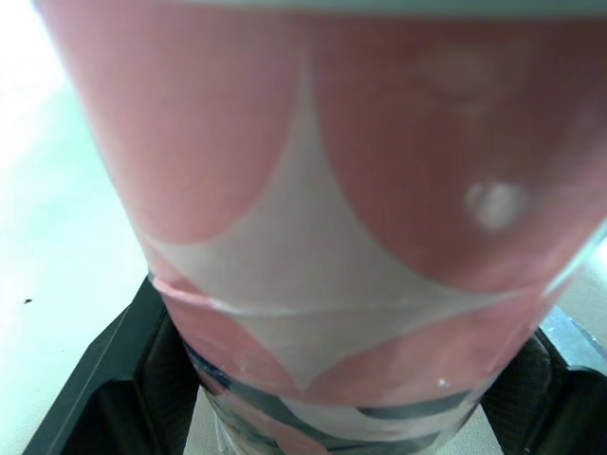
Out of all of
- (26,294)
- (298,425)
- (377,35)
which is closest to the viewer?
(377,35)

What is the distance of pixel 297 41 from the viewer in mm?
40

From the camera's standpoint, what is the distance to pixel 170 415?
0.07 metres

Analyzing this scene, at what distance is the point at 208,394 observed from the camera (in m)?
0.07

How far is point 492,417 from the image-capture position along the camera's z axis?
7.3cm

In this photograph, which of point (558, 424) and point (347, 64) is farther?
point (558, 424)

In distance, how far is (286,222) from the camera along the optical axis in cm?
5.0

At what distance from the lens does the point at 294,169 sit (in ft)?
0.15

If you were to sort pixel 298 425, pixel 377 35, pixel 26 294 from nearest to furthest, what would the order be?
1. pixel 377 35
2. pixel 298 425
3. pixel 26 294

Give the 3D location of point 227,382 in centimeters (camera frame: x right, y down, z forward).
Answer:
(-1.3, 2.7, 6.3)

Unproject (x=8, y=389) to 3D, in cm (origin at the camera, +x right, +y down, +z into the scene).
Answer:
(-7.9, 4.3, 9.7)

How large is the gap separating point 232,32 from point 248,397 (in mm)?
54

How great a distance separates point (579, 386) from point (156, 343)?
6.9 centimetres

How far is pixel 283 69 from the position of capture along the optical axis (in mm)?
42

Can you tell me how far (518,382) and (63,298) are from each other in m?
0.13

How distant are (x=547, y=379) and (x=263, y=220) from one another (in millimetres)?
54

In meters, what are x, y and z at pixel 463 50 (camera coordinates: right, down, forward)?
(0.018, -0.020, 0.041)

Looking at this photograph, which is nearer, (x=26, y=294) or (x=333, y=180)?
(x=333, y=180)

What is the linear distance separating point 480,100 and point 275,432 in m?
0.06

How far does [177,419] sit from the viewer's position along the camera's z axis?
68 mm

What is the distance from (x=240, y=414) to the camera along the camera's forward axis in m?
0.07
